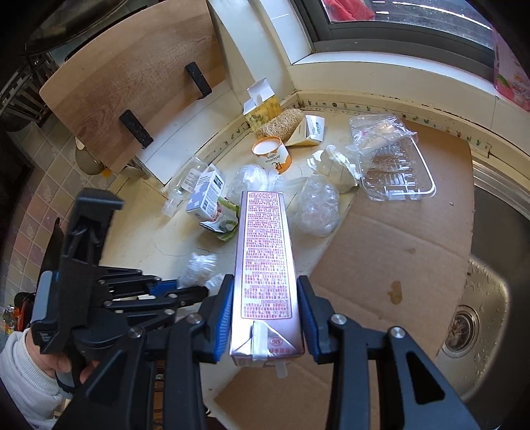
Input: Any idea how wide the tall strawberry milk carton is? (in cm) Tell me briefly.
Output: 3.4 centimetres
Input: What's the distance from my viewpoint to the tall strawberry milk carton? (in cm) Answer in a sentence.
Output: It's roughly 12.6 centimetres from the lens.
